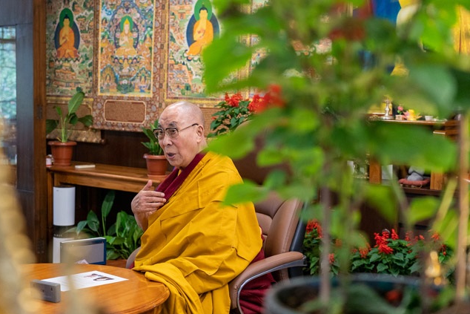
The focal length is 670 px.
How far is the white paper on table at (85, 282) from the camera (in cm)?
276.6
